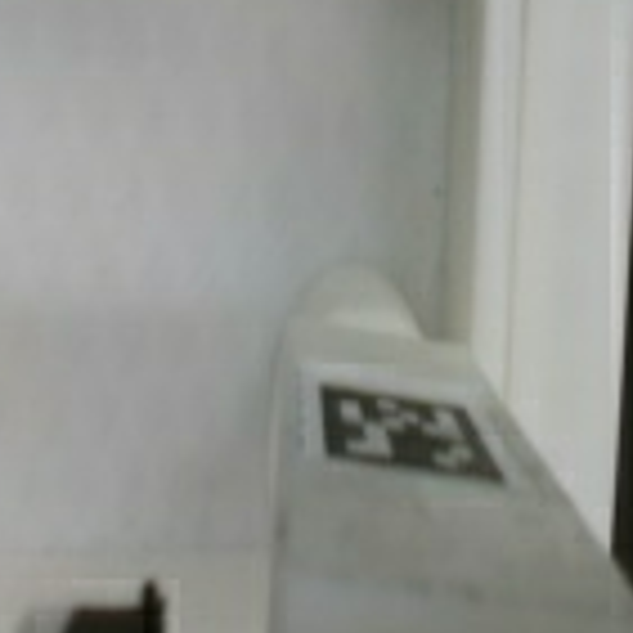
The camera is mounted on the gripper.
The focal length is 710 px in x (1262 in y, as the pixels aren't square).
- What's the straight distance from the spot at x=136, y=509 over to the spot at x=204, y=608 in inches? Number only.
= 0.9
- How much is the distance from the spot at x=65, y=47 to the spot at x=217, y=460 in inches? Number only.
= 2.2
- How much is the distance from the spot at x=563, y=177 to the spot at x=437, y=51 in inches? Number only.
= 1.3
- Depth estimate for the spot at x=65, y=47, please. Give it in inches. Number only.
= 5.6
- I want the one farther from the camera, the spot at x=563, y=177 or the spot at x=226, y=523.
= spot at x=226, y=523
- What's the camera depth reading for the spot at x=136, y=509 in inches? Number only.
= 6.1
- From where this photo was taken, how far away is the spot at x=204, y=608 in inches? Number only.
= 5.5
